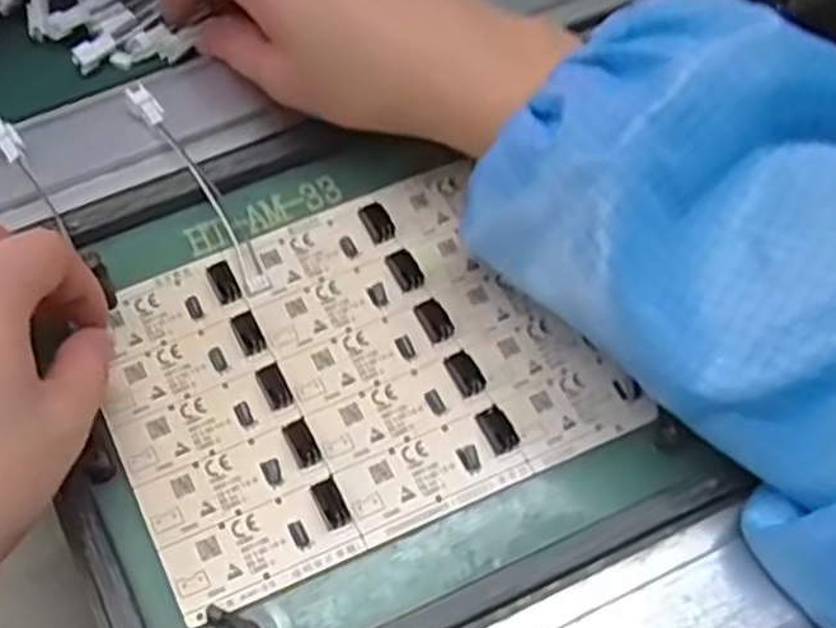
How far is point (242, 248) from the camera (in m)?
0.32
